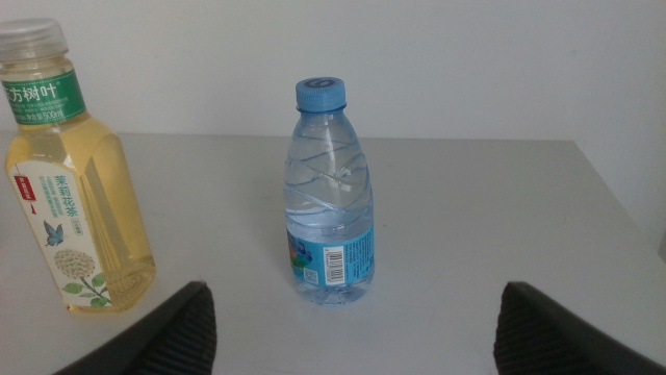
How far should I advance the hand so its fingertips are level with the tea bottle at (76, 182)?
about 180 mm
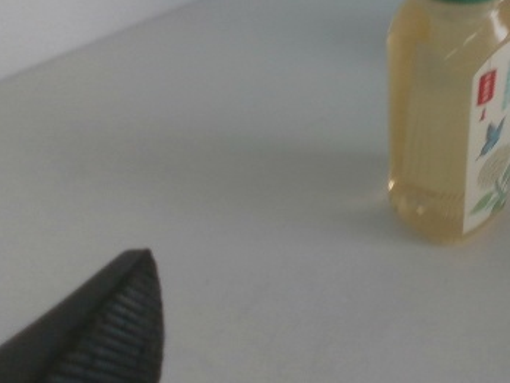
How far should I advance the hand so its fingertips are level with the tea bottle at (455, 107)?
about 199 mm
